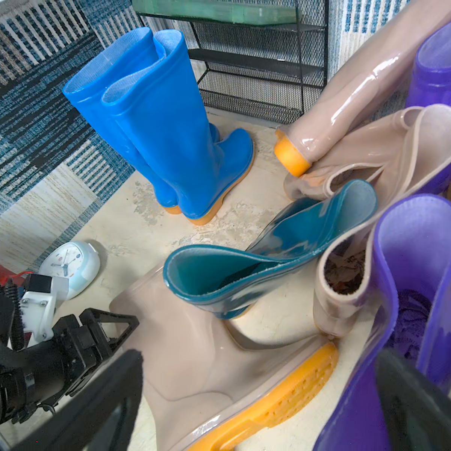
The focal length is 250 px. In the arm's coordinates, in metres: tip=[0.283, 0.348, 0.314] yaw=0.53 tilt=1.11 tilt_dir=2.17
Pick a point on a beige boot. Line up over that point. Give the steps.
Beige boot: pixel (220, 390)
Where the gripper would land: (293, 407)
Error right in the picture ≈ -0.091 m
Error up in the picture ≈ 0.016 m
Picture right, in the arm's axes = (cos(yaw), sin(yaw)) = (cos(0.53), sin(0.53)) = (0.863, 0.506)
Picture up, in the arm's axes = (-sin(yaw), cos(yaw)) = (-0.506, 0.863)
Move = error right · picture right + error up · picture up = -0.091 · (0.863, 0.506) + 0.016 · (-0.506, 0.863) = (-0.087, -0.032) m
Goal = tip + move = (0.283, 0.348) + (-0.087, -0.032) = (0.196, 0.316) m
Distance to move = √((-0.087)² + (-0.032)²) = 0.093 m
Lined up before the move (within 0.02 m)? 0.093 ≥ 0.02, so no
